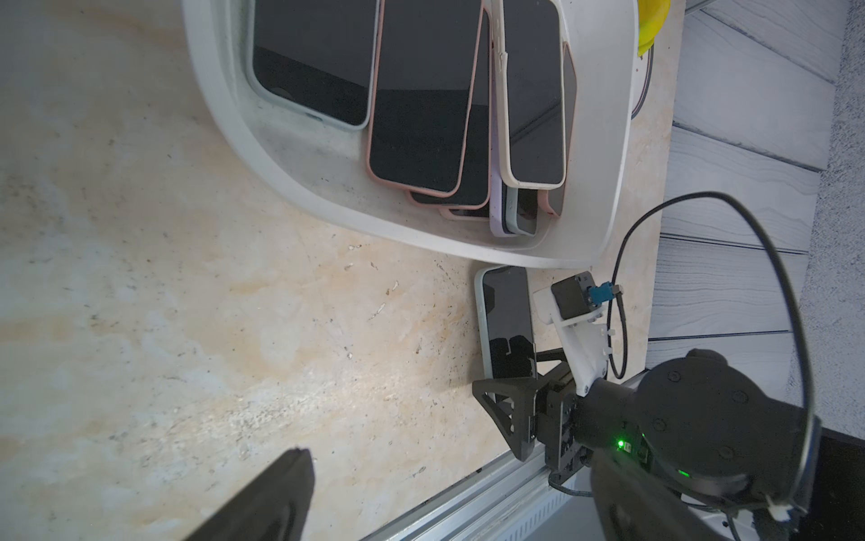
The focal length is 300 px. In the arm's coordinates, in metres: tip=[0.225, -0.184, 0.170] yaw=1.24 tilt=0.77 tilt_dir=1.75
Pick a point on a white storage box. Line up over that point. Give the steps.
White storage box: pixel (304, 156)
Going straight down, the gripper lands at: (301, 340)
Gap right in the image ≈ 0.007 m
Gap up in the image ≈ 0.117 m
Image right, in the arm's axes = (cos(yaw), sin(yaw)) = (cos(1.24), sin(1.24)) = (0.325, 0.946)
Image up, in the arm's axes = (-sin(yaw), cos(yaw)) = (-0.946, 0.325)
Move = gap right × image right + gap up × image up = 0.007 × (0.325, 0.946) + 0.117 × (-0.946, 0.325) = (-0.108, 0.045) m
New position = tip + move = (0.225, -0.184) + (-0.108, 0.045) = (0.117, -0.139) m
Distance to move = √((-0.108)² + 0.045²) = 0.117 m
Lined up before moving (within 0.02 m)? 0.117 ≥ 0.02, so no
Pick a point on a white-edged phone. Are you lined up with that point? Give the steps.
White-edged phone: pixel (527, 21)
Going straight down, the gripper lands at: (301, 340)
Gap right in the image ≈ 0.172 m
Gap up in the image ≈ 0.234 m
Image right, in the arm's axes = (cos(yaw), sin(yaw)) = (cos(1.24), sin(1.24)) = (0.325, 0.946)
Image up, in the arm's axes = (-sin(yaw), cos(yaw)) = (-0.946, 0.325)
Move = gap right × image right + gap up × image up = 0.172 × (0.325, 0.946) + 0.234 × (-0.946, 0.325) = (-0.165, 0.239) m
New position = tip + move = (0.225, -0.184) + (-0.165, 0.239) = (0.060, 0.055) m
Distance to move = √((-0.165)² + 0.239²) = 0.290 m
Lined up (within 0.02 m)? 0.290 ≥ 0.02, so no
